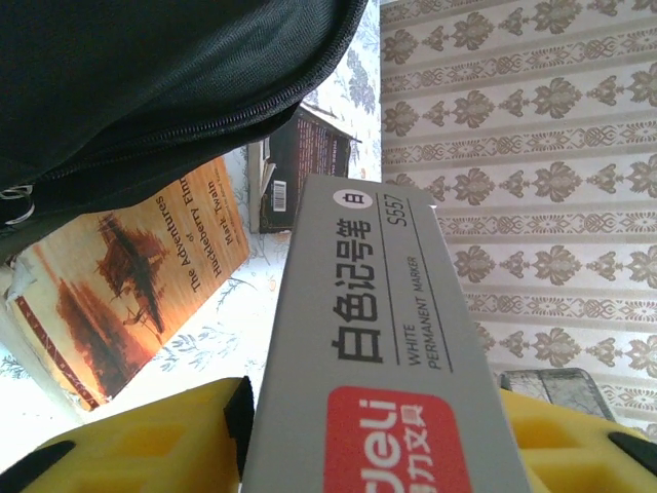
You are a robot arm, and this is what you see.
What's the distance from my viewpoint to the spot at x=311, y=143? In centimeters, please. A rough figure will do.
46 centimeters
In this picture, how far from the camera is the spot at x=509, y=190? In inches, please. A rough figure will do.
28 inches
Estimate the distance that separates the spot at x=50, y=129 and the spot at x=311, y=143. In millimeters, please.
362 millimeters
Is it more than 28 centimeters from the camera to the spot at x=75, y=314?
no
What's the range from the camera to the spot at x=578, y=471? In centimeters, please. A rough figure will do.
6 centimeters
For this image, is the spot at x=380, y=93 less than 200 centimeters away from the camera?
yes
